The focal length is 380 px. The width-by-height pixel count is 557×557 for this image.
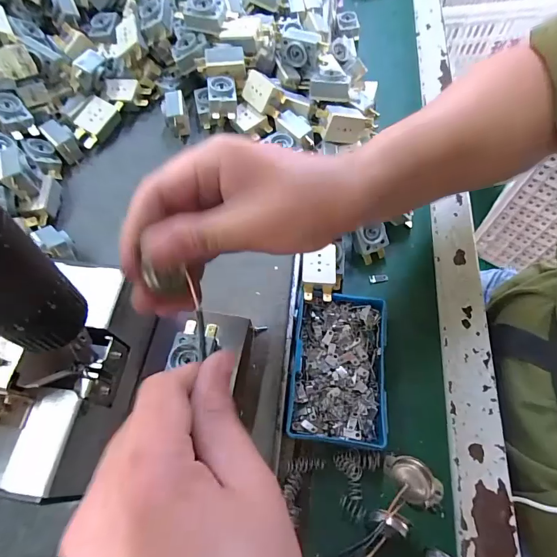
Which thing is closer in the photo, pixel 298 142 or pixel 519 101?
pixel 519 101

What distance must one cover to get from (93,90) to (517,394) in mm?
480

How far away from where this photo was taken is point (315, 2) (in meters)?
0.45

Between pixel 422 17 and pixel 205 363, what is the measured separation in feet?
1.91

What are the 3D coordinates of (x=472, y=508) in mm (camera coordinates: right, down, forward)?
(134, 159, 261)

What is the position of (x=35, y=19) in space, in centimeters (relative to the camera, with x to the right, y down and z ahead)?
(-26.8, -28.5, 41.5)

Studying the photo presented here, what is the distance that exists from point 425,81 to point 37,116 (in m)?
0.44

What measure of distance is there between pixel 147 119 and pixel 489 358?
0.40 m

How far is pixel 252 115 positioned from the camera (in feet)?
1.20

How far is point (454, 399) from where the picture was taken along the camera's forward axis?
294 millimetres

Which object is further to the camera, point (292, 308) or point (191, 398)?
point (292, 308)

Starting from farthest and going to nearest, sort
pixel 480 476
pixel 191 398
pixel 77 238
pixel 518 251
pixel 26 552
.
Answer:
pixel 518 251 → pixel 77 238 → pixel 480 476 → pixel 26 552 → pixel 191 398

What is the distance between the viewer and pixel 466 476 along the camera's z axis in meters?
0.27

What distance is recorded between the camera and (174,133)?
1.279ft

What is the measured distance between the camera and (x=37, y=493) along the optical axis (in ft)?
0.59

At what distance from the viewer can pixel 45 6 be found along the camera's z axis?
0.41 meters

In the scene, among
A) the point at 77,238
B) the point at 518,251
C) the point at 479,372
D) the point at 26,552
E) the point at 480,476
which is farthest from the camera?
the point at 518,251

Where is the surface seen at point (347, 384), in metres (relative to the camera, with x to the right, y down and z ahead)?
(0.054, 0.083, 0.296)

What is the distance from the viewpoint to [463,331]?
319 millimetres

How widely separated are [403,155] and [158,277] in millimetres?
155

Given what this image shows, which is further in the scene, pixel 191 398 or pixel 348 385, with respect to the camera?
pixel 348 385

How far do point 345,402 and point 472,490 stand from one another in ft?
0.34

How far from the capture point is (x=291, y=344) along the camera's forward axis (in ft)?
0.98
